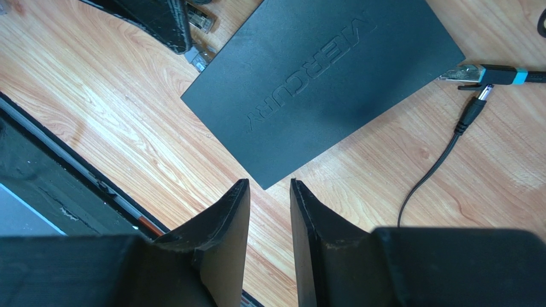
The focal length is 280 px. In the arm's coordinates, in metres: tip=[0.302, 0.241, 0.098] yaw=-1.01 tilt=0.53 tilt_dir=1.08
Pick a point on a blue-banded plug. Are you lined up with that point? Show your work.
Blue-banded plug: at (484, 73)
Where the gripper would land: (291, 144)
Offset right in the picture ≈ 0.113 m
Offset up in the picture ≈ 0.051 m
Picture right, in the arm's axes = (cos(yaw), sin(yaw)) = (cos(-1.01), sin(-1.01)) = (0.532, -0.847)
Picture up, in the arm's axes = (-sin(yaw), cos(yaw)) = (0.847, 0.532)
Move = offset right × picture right + offset up × picture up = 0.113 × (0.532, -0.847) + 0.051 × (0.847, 0.532) = (0.103, -0.069) m
Target = tip + move = (0.302, 0.241) + (0.103, -0.069) = (0.405, 0.172) m
Length of the move = √(0.103² + (-0.069)²) = 0.124 m
Lined up (within 0.02 m)? 0.124 ≥ 0.02, so no
